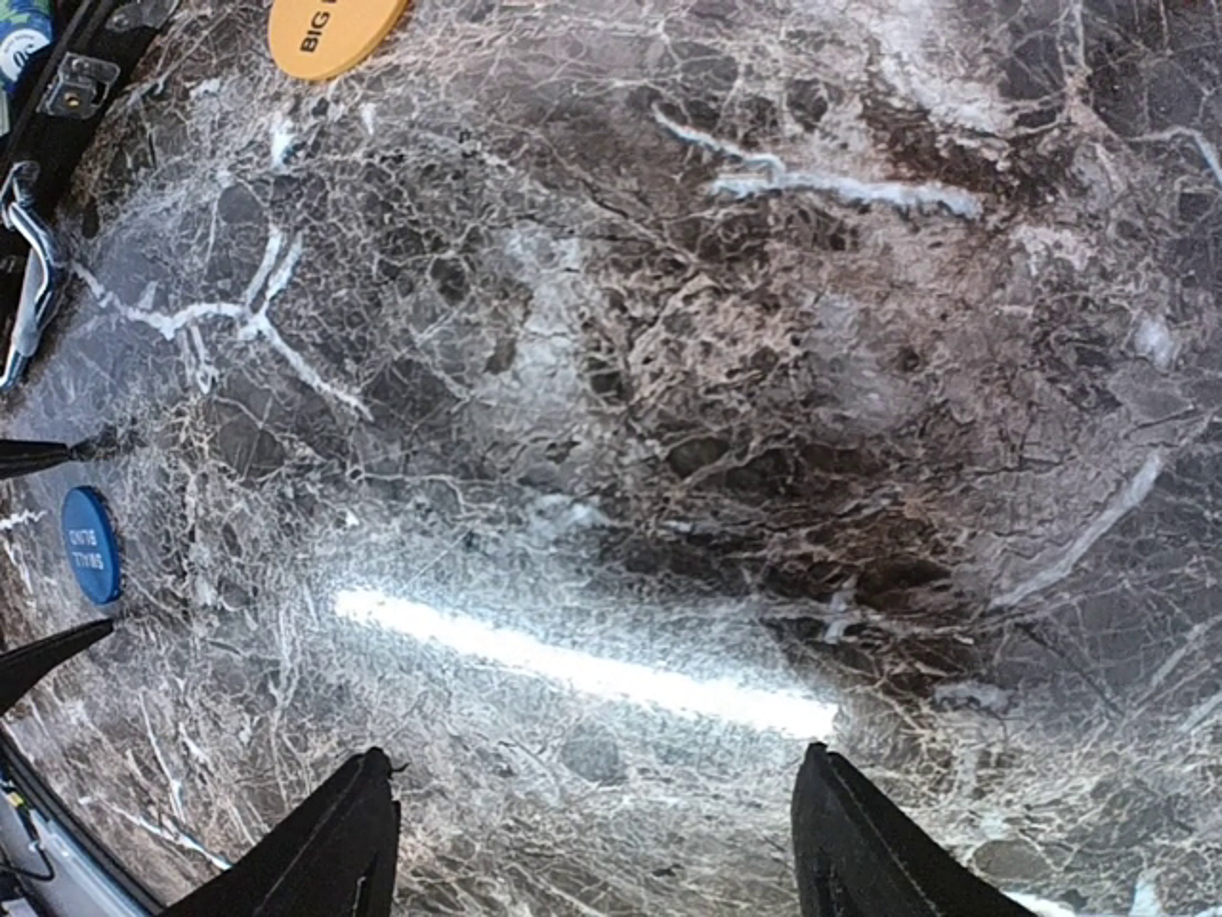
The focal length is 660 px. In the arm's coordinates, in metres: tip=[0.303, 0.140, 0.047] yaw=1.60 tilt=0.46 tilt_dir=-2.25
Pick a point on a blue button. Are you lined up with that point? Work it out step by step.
Blue button: at (90, 545)
Where the gripper would land: (660, 689)
Error right in the picture ≈ -0.228 m
Error up in the picture ≈ 0.003 m
Picture right, in the arm's axes = (cos(yaw), sin(yaw)) = (cos(1.60), sin(1.60)) = (-0.029, 1.000)
Picture up, in the arm's axes = (-sin(yaw), cos(yaw)) = (-1.000, -0.029)
Move = error right × picture right + error up × picture up = -0.228 × (-0.029, 1.000) + 0.003 × (-1.000, -0.029) = (0.004, -0.228) m
Goal = tip + move = (0.303, 0.140) + (0.004, -0.228) = (0.307, -0.088) m
Length of the move = √(0.004² + (-0.228)²) = 0.228 m
Lined up (within 0.02 m)? 0.228 ≥ 0.02, so no
